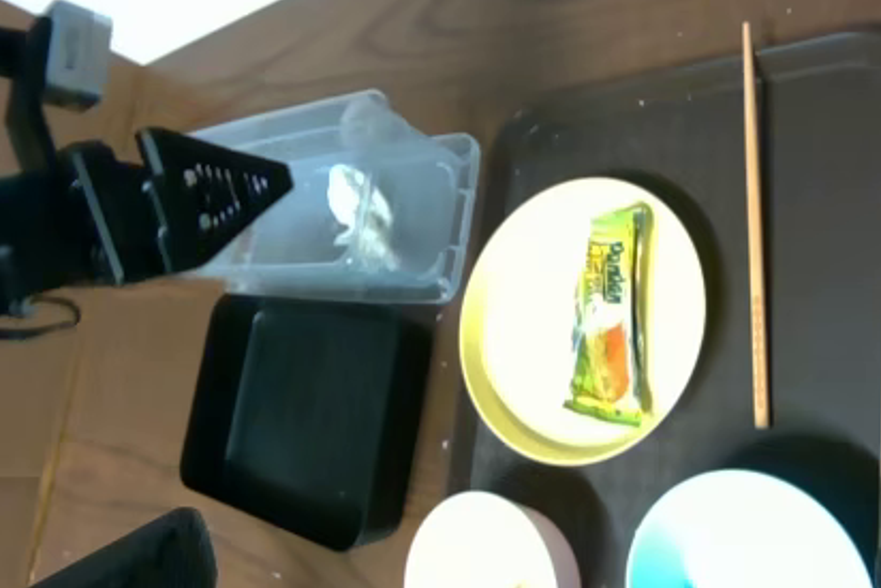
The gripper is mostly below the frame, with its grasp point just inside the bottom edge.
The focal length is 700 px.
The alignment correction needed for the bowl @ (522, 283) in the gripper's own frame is 1 centimetre left and 12 centimetres down.
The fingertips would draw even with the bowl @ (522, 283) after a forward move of 39 centimetres.
